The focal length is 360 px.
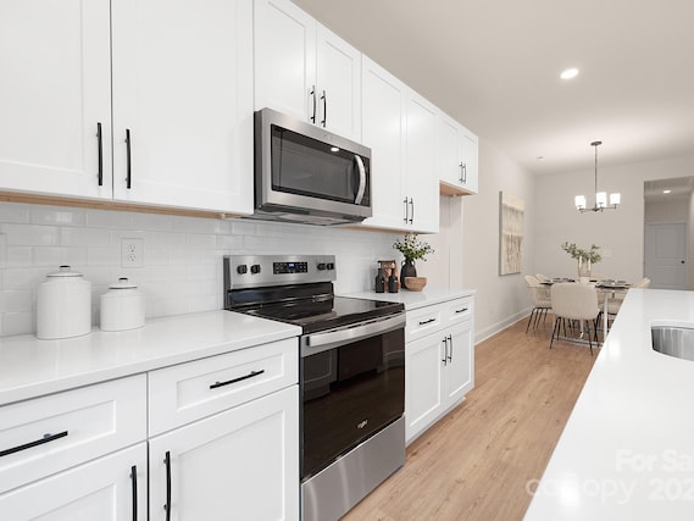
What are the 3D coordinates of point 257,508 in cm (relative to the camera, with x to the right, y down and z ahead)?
(-31, 87, 129)

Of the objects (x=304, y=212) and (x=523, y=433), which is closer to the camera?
(x=304, y=212)

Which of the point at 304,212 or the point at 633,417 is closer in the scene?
the point at 633,417

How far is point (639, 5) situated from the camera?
223 cm

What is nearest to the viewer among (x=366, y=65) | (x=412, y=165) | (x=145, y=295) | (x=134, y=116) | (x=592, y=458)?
(x=592, y=458)

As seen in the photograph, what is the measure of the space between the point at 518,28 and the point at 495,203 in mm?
2996

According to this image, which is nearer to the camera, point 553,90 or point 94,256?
point 94,256

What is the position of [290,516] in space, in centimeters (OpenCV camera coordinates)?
(-21, 97, 139)

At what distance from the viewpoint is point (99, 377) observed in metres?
0.91

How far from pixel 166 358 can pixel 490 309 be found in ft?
15.7

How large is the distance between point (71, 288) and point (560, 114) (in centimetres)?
459

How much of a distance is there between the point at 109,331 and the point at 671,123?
226 inches

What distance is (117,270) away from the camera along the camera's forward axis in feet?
4.88

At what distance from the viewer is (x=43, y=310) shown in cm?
119

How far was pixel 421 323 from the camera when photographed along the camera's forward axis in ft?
7.22

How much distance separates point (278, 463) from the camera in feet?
4.42

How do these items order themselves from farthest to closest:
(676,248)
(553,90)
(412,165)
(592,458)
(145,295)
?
(676,248), (553,90), (412,165), (145,295), (592,458)

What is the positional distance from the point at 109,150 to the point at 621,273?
7253mm

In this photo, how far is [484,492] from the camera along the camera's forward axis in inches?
71.2

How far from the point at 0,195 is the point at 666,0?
346cm

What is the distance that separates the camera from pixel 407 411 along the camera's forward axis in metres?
2.09

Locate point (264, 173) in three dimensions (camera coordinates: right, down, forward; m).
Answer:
(-0.36, -0.37, 1.57)

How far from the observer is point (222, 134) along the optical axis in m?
1.49
